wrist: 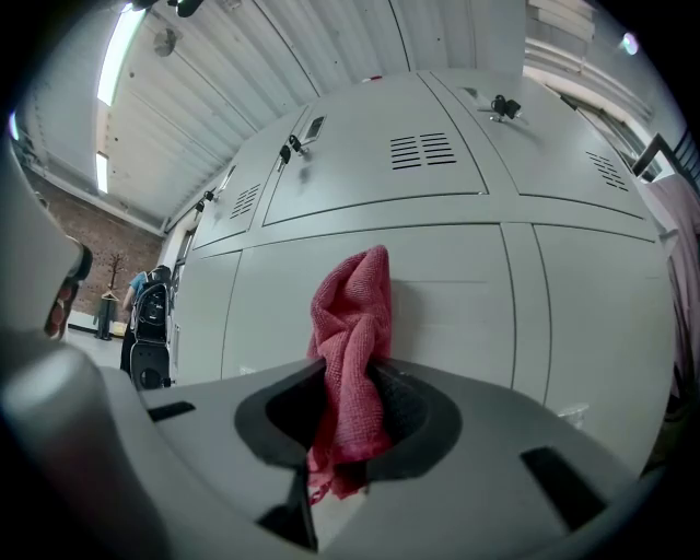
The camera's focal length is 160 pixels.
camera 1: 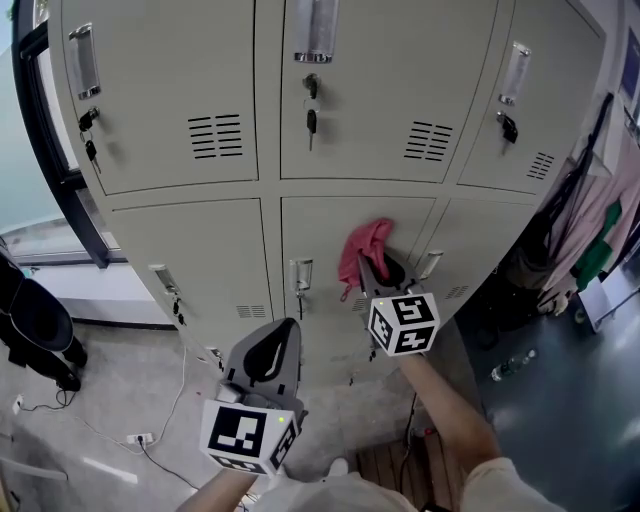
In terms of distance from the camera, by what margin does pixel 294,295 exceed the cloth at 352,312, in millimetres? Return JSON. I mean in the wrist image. {"estimate_mm": 50}
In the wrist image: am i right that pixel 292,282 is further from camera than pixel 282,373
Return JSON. {"estimate": true}
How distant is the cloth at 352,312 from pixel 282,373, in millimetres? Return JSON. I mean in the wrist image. {"estimate_mm": 54}
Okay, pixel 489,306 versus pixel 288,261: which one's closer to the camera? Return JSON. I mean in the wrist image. {"estimate": "pixel 489,306"}
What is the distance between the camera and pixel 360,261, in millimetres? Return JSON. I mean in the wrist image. {"estimate_mm": 114}
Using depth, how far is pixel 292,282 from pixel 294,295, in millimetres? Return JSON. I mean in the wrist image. {"estimate_mm": 14}
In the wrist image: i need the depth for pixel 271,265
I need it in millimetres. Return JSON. {"estimate_mm": 177}
